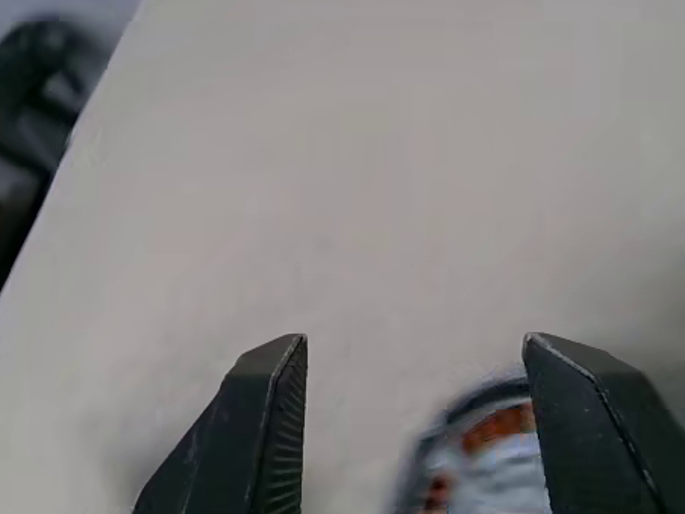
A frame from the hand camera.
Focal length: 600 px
1. Depth check: is the spot at (425,488) in front of the spot at (252,507) from the camera's point of view?
A. Yes
B. No
B
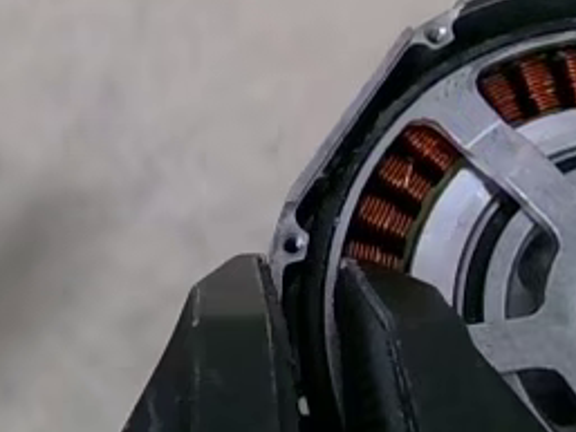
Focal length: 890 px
2. Depth check: is the spoked rotor seen at (543,189) in front of the spot at (465,352) from the camera's point of view?
A. No
B. Yes
A
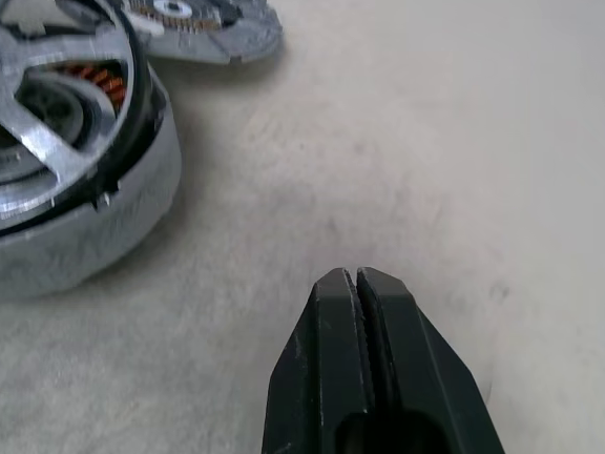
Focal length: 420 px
3. Depth check: is the spot at (377,308) in front of the housing seen at (67,226) from the camera's point of view?
A. Yes
B. No
A
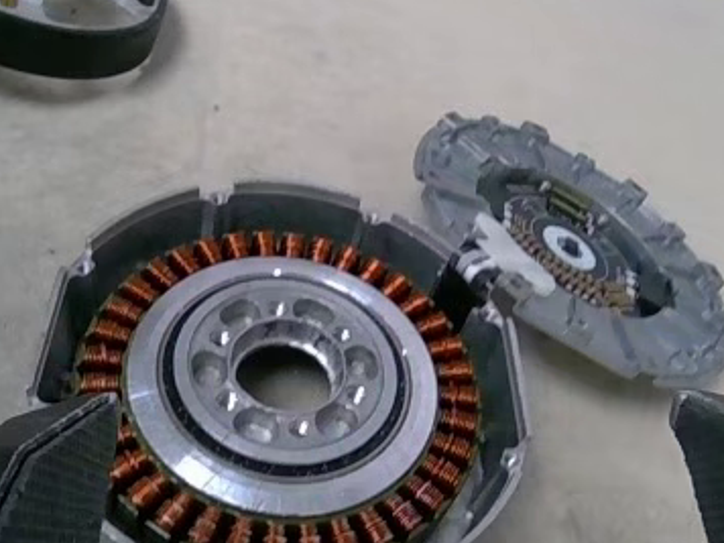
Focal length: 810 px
4. Depth check: is the spot at (257,383) in front of the spot at (712,403) from the camera's point of view?
A. Yes
B. No
B
